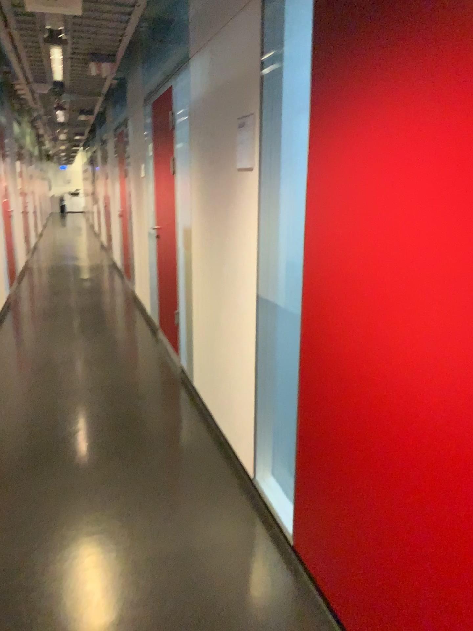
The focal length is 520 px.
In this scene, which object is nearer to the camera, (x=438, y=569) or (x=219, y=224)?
(x=438, y=569)

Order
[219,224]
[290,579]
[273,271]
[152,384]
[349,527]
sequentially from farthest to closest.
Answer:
[152,384] > [219,224] > [273,271] > [290,579] > [349,527]

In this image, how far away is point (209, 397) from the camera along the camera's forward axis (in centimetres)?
302

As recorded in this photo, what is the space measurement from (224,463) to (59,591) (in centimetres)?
108

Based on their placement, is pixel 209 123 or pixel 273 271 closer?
pixel 273 271

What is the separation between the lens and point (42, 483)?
257cm

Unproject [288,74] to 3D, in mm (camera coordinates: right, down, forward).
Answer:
(192, -852, 1901)

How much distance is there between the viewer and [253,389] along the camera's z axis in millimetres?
2414

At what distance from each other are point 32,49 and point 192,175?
1453 mm

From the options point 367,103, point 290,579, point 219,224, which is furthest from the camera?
point 219,224

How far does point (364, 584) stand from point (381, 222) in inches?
39.7

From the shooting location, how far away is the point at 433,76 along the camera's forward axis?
42.8 inches

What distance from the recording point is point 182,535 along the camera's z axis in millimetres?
2195

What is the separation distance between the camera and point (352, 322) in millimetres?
1472

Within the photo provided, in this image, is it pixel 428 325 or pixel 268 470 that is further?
pixel 268 470

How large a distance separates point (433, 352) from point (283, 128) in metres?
1.21

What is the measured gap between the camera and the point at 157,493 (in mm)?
2498

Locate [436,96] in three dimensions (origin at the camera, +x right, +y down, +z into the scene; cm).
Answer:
(42, -44, 108)

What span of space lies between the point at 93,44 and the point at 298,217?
2299mm

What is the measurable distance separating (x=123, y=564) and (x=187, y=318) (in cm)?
177

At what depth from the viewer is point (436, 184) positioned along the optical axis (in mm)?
1109

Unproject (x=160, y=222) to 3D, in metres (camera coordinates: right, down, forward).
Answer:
(-0.60, -0.69, 4.15)

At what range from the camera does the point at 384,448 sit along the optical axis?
1.34 m
